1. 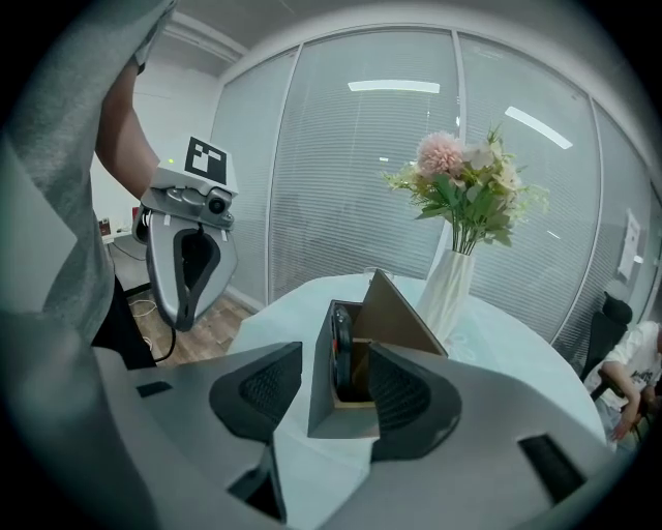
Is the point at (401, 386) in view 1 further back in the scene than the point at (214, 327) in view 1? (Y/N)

N

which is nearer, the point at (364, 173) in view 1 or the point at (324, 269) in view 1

point at (364, 173) in view 1

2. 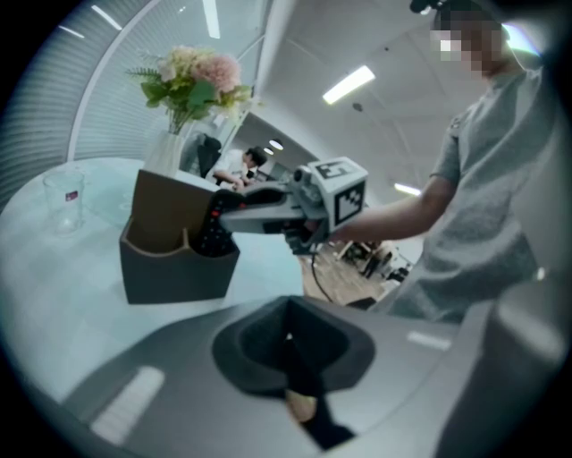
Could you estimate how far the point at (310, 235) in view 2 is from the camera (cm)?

18.4

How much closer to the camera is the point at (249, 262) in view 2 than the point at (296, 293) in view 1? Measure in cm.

8.3

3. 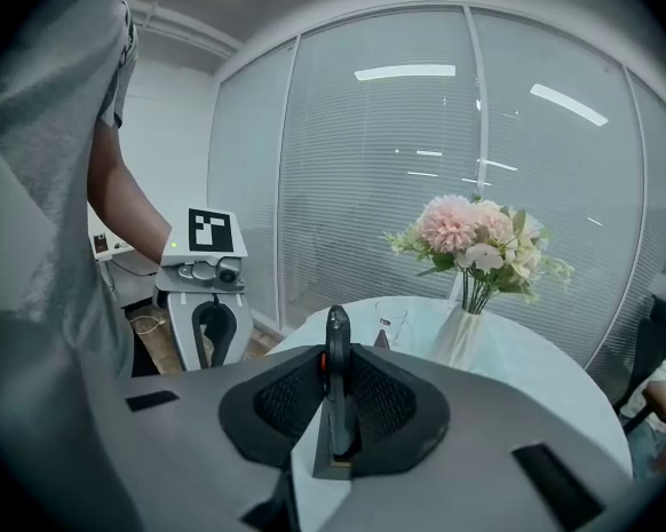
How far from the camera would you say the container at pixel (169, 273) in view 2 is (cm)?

13.6

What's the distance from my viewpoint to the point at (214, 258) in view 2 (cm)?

17.5

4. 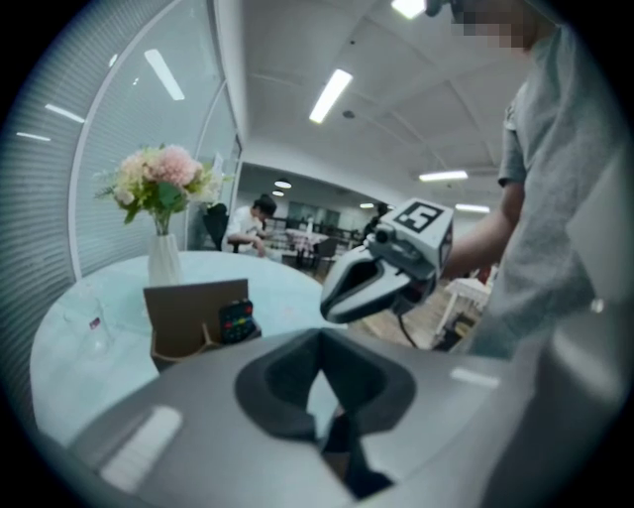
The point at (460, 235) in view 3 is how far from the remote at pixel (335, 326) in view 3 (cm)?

13.2

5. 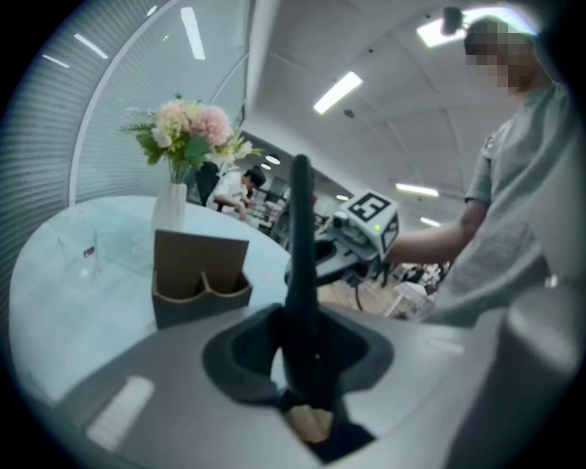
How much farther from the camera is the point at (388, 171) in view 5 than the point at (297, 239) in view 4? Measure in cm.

71.8

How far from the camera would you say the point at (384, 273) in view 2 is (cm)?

361.6

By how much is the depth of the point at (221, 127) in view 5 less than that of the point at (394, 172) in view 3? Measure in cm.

56.4

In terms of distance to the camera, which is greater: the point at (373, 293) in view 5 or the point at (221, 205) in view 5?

point at (373, 293) in view 5

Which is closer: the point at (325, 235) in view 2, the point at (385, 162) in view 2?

point at (325, 235) in view 2

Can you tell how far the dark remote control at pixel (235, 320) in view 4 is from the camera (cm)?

17.6

